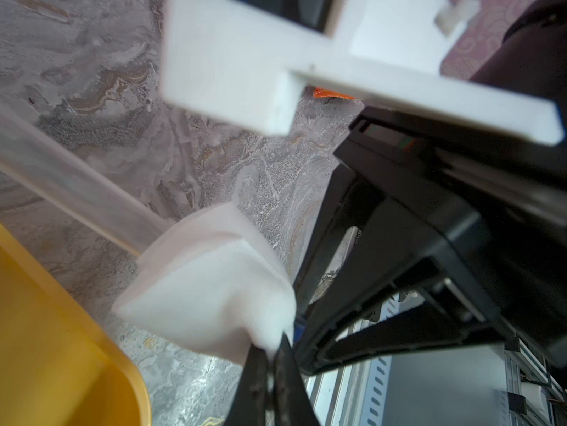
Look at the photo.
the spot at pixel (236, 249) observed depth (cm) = 8.1
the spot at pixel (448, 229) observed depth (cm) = 7.1
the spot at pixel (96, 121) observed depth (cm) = 20.6
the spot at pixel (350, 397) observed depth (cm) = 28.7
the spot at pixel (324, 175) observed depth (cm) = 35.5
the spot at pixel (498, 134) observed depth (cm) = 6.1
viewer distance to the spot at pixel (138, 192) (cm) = 21.2
